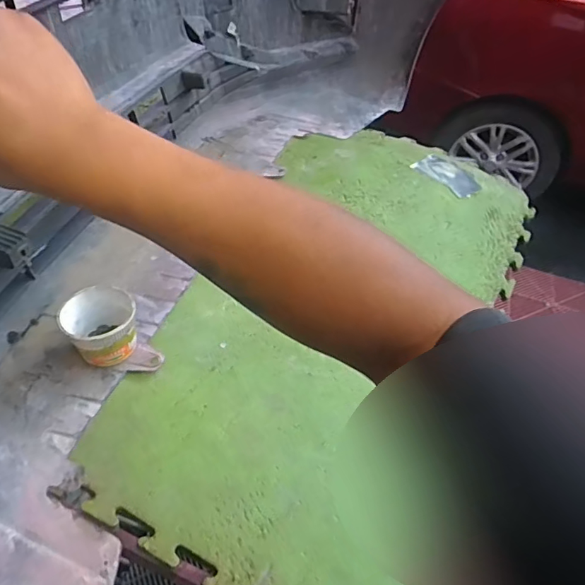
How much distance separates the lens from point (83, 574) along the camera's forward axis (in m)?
0.512

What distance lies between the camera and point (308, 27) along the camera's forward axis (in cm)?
114.8

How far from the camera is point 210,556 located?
523 mm

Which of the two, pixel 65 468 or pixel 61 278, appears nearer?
pixel 65 468

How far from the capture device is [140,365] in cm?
66.2

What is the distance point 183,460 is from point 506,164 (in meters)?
2.352

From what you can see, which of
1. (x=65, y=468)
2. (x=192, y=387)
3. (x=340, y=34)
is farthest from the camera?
(x=340, y=34)

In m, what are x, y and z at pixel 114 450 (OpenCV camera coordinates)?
(-0.218, 0.193, 0.585)

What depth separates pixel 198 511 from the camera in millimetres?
550

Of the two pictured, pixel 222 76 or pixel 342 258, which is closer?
pixel 342 258

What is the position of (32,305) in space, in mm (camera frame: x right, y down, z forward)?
(-392, 20, 721)

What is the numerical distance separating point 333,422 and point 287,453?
85 millimetres

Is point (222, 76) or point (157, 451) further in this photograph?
point (222, 76)

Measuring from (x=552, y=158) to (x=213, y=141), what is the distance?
6.653ft

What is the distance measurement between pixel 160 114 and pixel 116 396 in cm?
50.2

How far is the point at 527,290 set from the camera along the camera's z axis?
2131 millimetres

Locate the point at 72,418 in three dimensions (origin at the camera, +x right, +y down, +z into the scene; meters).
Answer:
(-0.280, 0.161, 0.608)

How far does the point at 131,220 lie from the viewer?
285 mm

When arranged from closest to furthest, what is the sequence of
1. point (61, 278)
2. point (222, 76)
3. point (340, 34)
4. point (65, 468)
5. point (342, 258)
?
point (342, 258)
point (65, 468)
point (61, 278)
point (222, 76)
point (340, 34)

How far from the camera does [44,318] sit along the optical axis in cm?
71.3

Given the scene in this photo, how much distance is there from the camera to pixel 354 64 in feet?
4.157

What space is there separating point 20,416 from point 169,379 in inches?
7.38

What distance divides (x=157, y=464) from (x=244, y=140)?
74.9cm
